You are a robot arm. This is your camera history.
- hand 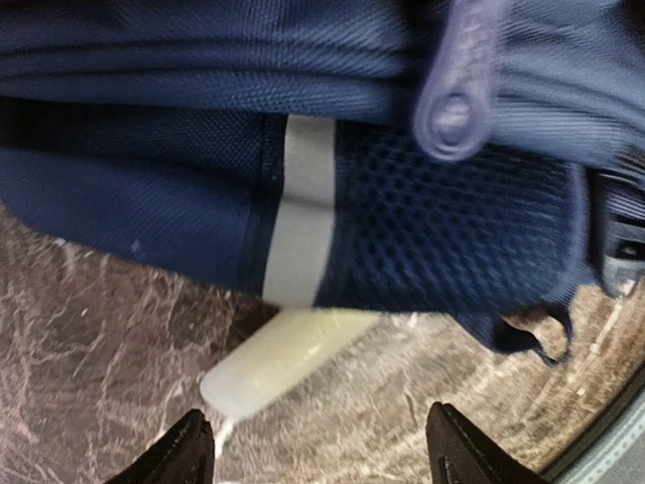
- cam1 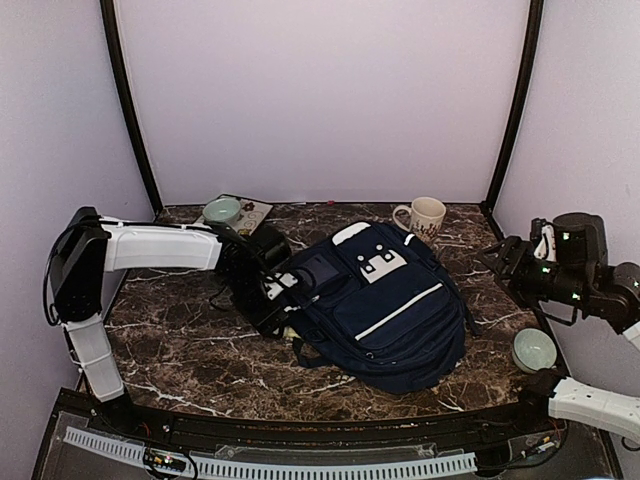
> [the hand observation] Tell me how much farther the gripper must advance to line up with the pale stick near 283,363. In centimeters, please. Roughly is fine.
2 centimetres.
